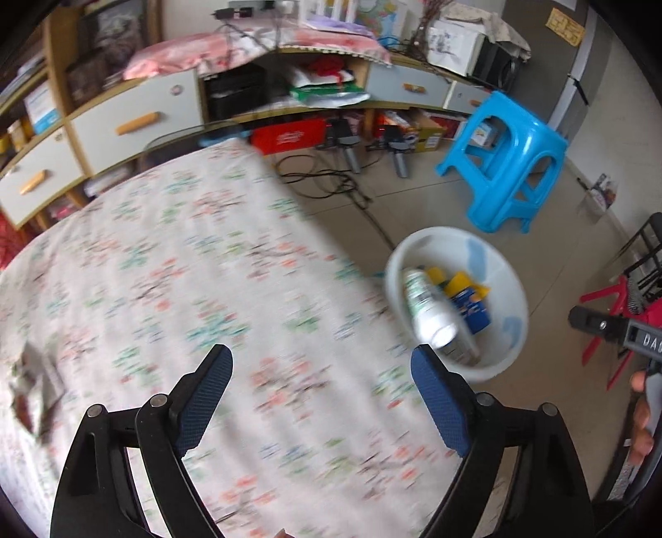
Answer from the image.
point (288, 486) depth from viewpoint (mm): 133
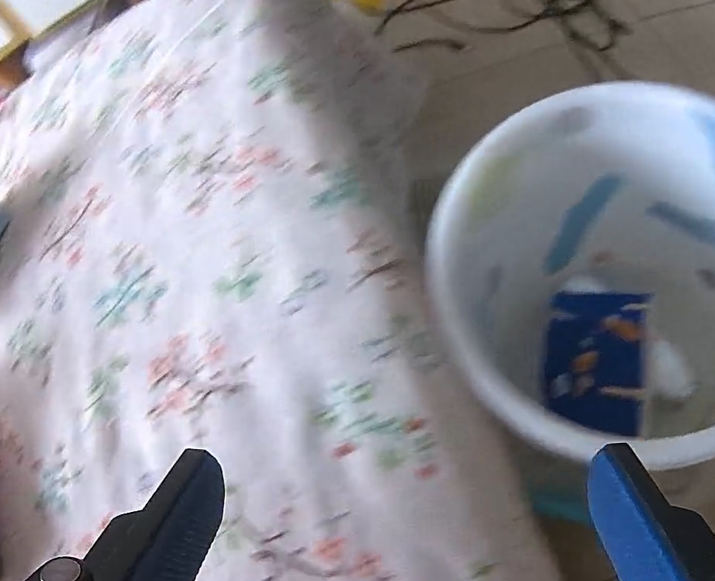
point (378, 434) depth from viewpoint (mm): 215
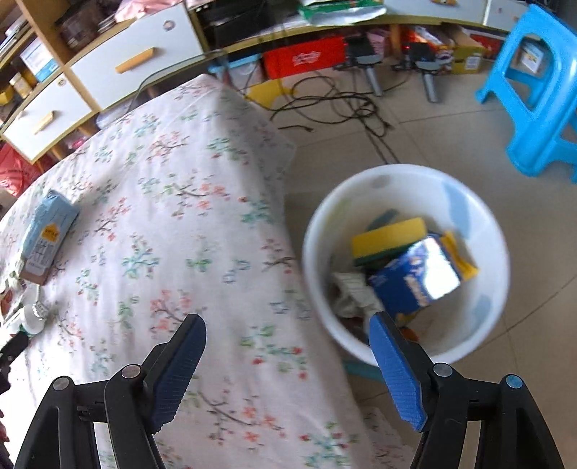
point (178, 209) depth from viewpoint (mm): 243
